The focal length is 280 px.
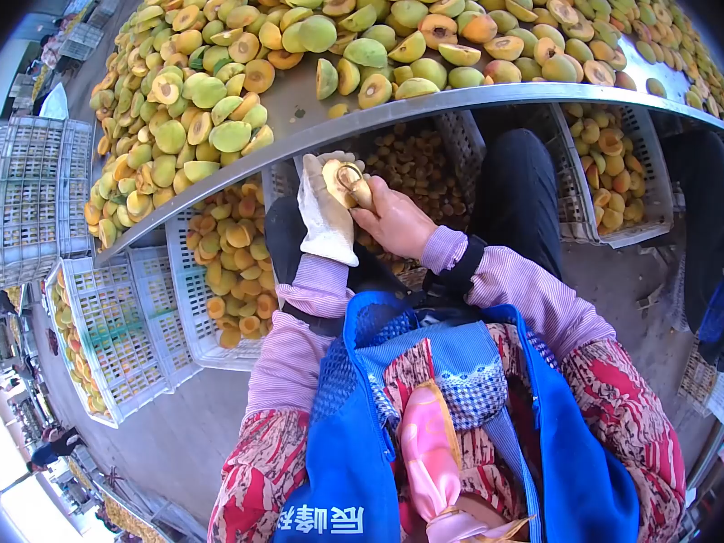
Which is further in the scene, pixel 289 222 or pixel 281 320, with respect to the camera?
pixel 289 222

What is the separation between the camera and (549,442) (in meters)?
0.12

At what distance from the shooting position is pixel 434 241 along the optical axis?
0.906 ft

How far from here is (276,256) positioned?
36.6cm

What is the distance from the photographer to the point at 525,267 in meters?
0.25

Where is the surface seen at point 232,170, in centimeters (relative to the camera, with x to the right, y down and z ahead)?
(-18.9, -15.0, 35.7)

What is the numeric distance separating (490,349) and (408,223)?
6.03 inches

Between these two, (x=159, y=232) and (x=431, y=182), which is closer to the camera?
(x=431, y=182)

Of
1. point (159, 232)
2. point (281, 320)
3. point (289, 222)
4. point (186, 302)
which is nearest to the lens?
point (281, 320)

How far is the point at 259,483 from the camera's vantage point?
0.15 metres

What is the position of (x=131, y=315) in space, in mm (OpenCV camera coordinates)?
(-733, 133, 650)

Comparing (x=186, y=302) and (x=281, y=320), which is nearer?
(x=281, y=320)

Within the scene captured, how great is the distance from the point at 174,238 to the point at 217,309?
0.25 meters

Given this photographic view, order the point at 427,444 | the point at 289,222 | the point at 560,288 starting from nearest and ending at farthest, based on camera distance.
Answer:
the point at 427,444 → the point at 560,288 → the point at 289,222

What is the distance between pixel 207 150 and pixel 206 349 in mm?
574

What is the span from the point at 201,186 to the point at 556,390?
0.51m

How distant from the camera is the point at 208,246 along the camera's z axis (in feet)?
2.19

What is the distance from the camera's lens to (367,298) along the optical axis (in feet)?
1.07

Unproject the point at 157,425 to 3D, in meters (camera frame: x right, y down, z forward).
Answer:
(-1.361, 1.013, 1.252)

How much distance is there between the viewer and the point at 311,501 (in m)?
0.13

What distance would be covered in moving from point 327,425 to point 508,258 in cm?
23.6

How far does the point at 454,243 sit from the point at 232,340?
71.3 cm

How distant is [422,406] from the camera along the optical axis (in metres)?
0.17
